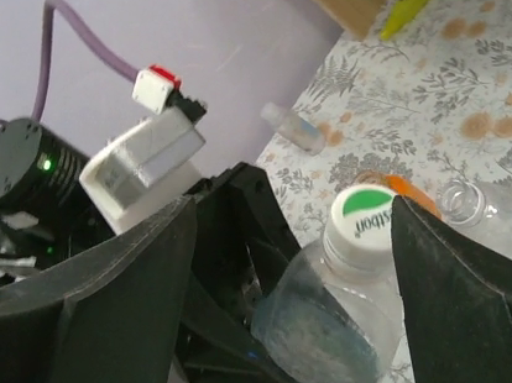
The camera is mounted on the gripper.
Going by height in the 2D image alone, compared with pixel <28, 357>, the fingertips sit higher.
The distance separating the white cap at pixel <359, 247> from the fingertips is 0.049 m.
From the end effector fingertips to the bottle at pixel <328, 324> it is 0.100 m.
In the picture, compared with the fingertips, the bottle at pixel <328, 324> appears lower.
